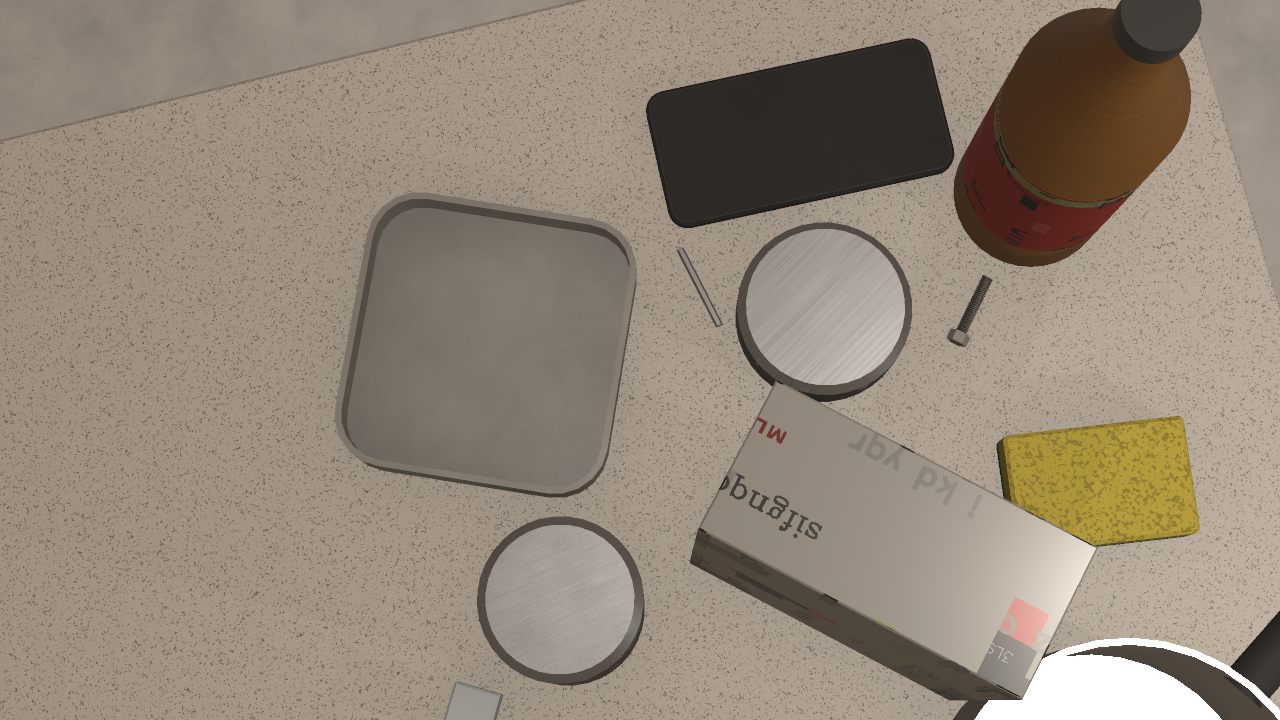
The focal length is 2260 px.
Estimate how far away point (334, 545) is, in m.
1.114
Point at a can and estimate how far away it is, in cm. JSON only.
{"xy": [561, 601], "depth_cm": 100.0}
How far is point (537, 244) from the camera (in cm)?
113.3
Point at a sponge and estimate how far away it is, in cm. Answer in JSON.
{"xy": [1105, 480], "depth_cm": 109.1}
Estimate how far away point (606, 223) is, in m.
1.113
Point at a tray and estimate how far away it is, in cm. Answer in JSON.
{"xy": [486, 345], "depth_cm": 112.5}
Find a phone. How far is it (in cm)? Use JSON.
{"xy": [799, 133], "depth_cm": 113.5}
